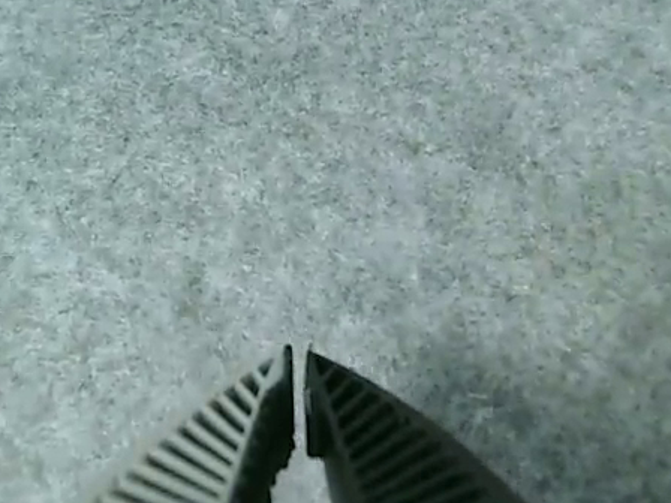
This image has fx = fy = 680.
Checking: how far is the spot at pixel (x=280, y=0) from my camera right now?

0.184 m

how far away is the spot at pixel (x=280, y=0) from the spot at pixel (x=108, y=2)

0.047 m

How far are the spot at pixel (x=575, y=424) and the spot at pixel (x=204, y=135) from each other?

0.114 m

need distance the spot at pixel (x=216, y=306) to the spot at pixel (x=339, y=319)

0.030 m

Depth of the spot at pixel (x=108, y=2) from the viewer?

0.186 m

